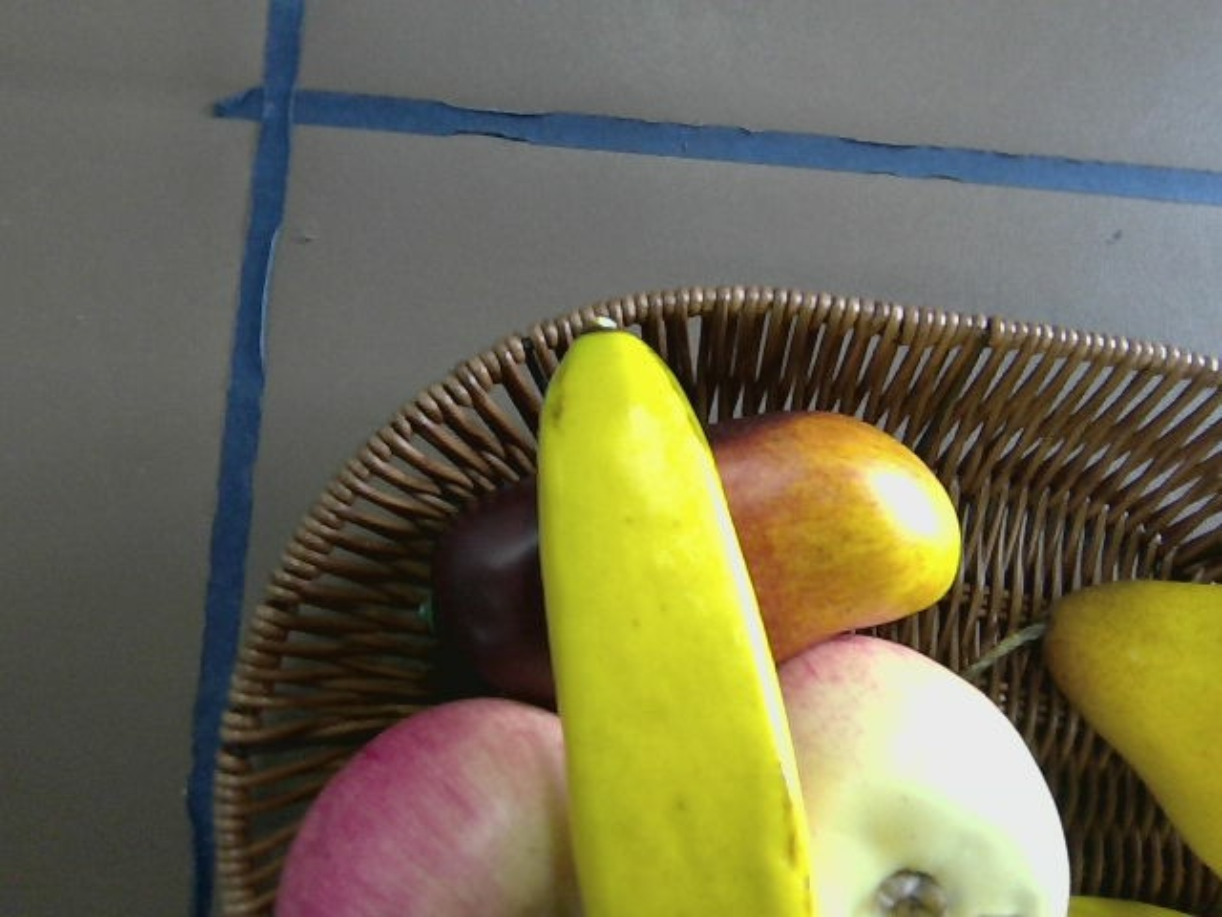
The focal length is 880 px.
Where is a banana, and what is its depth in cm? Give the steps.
Location: (684, 797)
Edges: (551, 640), (758, 617)
Span in the image = √((758 − 551)² + (640 − 617)²) = 208 px
Physical span ≈ 3.5 cm
Distance = focal length × physical span ÷ span in the image = 880 × 3.5 ÷ 208 = 14.8 cm
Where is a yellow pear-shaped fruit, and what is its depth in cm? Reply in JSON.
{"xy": [1131, 644], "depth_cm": 21.8}
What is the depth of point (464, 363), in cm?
20.7
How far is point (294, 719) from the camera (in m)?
0.212
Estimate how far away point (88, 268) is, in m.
0.248
